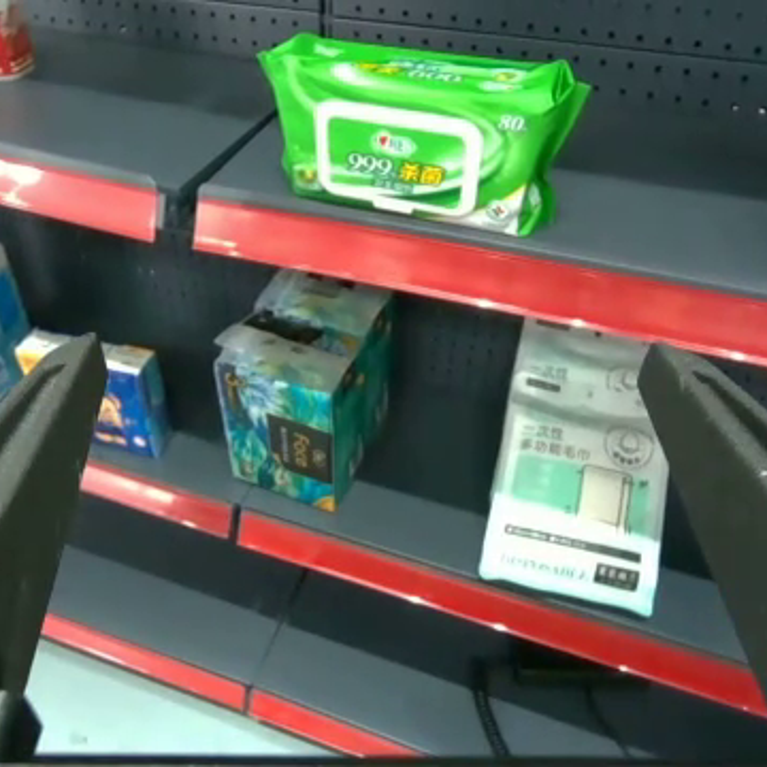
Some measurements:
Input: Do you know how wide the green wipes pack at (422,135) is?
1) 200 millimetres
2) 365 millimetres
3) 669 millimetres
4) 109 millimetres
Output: 4
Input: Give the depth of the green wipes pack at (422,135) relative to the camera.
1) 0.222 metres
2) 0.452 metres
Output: 2
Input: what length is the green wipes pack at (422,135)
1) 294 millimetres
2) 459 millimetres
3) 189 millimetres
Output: 3
